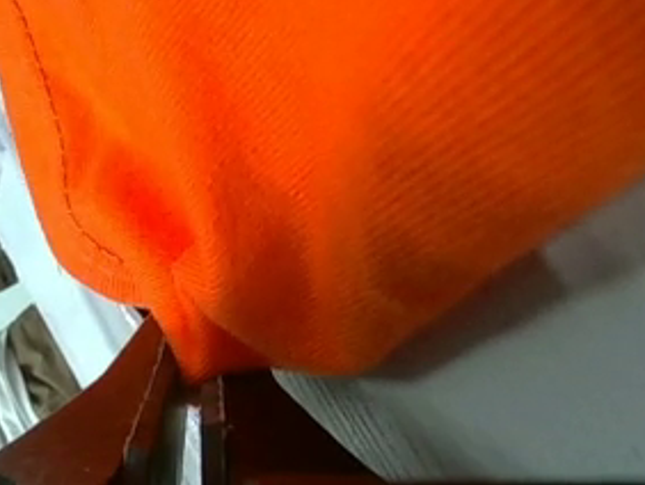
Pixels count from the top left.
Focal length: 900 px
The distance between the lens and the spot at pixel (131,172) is 124 millimetres.
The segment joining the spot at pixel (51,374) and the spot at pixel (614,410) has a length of 1107 millimetres.
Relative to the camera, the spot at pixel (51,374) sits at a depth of 1100 millimetres.
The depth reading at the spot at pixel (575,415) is 70 millimetres.
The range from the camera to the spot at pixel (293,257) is 90 millimetres.
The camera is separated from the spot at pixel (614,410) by 65 millimetres.
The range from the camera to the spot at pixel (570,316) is 64 millimetres.
